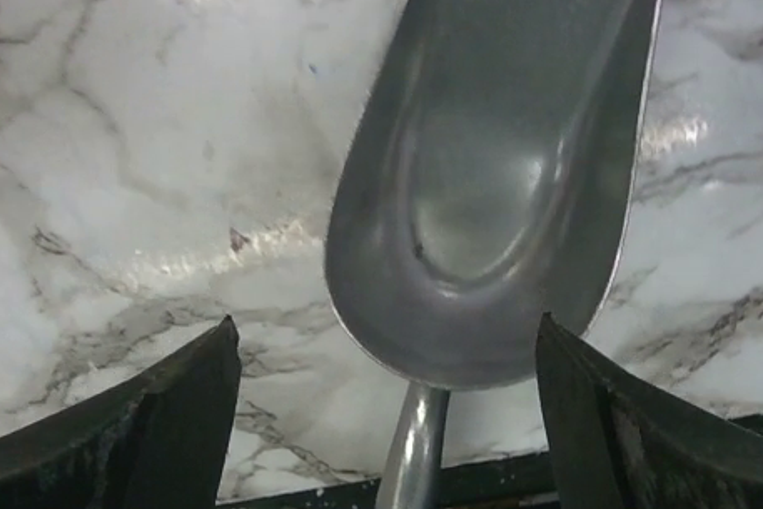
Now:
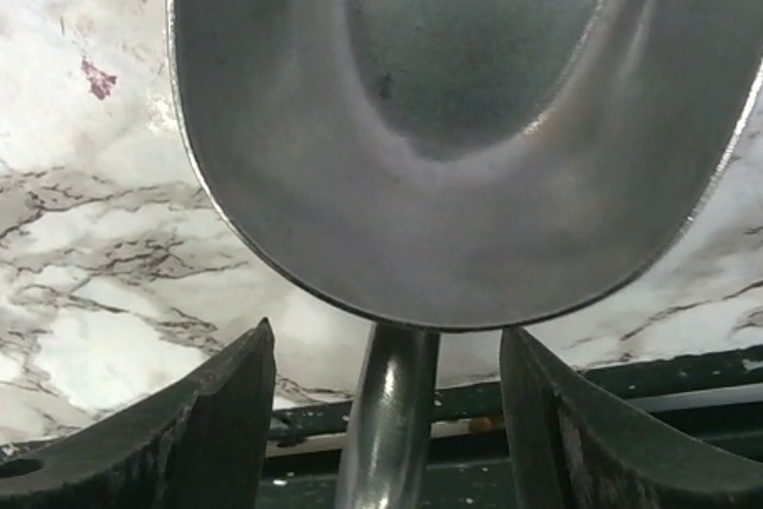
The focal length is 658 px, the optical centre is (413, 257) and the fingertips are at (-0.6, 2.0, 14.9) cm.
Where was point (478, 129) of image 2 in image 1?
[473, 278]
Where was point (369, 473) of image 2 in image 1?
[397, 504]
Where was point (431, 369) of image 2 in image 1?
[441, 425]
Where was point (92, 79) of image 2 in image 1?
[233, 239]
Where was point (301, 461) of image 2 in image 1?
out of view
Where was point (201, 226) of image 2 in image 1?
[282, 338]
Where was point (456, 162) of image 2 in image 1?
[461, 295]
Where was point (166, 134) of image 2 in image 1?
[273, 275]
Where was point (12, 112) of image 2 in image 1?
[172, 257]
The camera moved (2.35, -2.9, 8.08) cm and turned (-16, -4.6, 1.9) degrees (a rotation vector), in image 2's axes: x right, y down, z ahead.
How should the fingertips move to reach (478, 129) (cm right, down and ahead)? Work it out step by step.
Match in image 1: (473, 278)
Lens distortion: small
Without the rotation = (473, 278) rotated by (16, 4.6, -1.9) degrees = (527, 87)
Parallax in x = 527 - 478 = 49 px
Pixels from centre = 527 - 413 = 114 px
Depth = (focal length · move right - pixels from centre · move ahead) / parallax = (658 · 2.35 - 114 · 8.08) / 49 = (1546.3 - 921.12) / 49 = 625.18 / 49 = 12.8 cm
Right of the camera = (x - centre x) · depth / focal length = (478 - 413) · 12.8 / 658 = 1.3 cm
Down from the camera = (y - centre y) · depth / focal length = (129 - 257) · 12.8 / 658 = -2.5 cm
From the fingertips = (right, down, depth) - fingertips = (1.3, -2.5, 12.8) - (-0.6, 2.0, 14.9) = (1.9, -4.5, -2.1) cm
Is that point where the fingertips would close? no
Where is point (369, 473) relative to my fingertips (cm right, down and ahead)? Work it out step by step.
Match in image 1: (397, 504)
Lens distortion: small
Without the rotation = (397, 504) rotated by (16, 4.6, -1.9) degrees = (454, 309)
Parallax in y = 309 - 473 = -164 px
Pixels from centre = 309 - 257 = 52 px
Depth = (focal length · move down - pixels from centre · move ahead) / parallax = (658 · (-2.9) - 52 · 8.08) / (-164) = (-1908.2 - 420.16) / (-164) = -2328.36 / (-164) = 14.2 cm
Right of the camera = (x - centre x) · depth / focal length = (369 - 413) · 14.2 / 658 = -0.9 cm
Down from the camera = (y - centre y) · depth / focal length = (473 - 257) · 14.2 / 658 = 4.7 cm
From the fingertips = (right, down, depth) - fingertips = (-0.9, 4.7, 14.2) - (-0.6, 2.0, 14.9) = (-0.3, 2.7, -0.7) cm
Is that point where the fingertips would close? maybe
